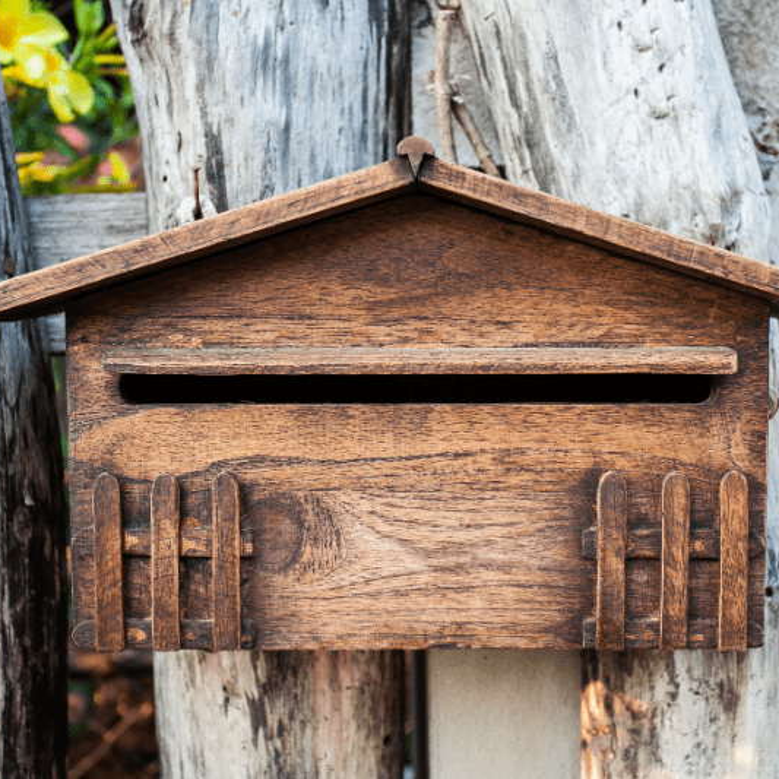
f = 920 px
At what distance from the camera does the decorative wooden slat at [428, 360] appear? 16.0 inches.
Need depth of the vertical wood batten at [611, 560] from the camera. 16.5 inches.
Is the mailbox roof at [437, 183] out past 31 inches from the camera? (Y/N) N.
From the camera, how far is the yellow flower at [54, 82]? 23.6 inches.
Distance from camera to the spot at pixel [616, 29]: does it exceed 30 inches? (Y/N) N.
Is the spot at pixel [361, 632] nearer the camera than the spot at pixel [617, 177], or is it the reverse? The spot at pixel [361, 632].
dist the vertical wood batten at [611, 560] to the decorative wooden slat at [428, 360]? 4.9 inches.
